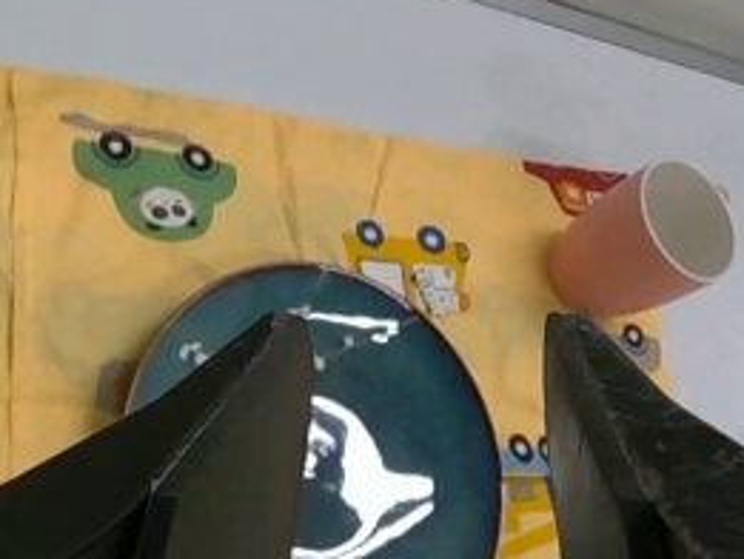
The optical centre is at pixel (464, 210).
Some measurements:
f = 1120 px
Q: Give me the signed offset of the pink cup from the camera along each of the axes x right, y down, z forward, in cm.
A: (12.4, 1.8, 71.7)
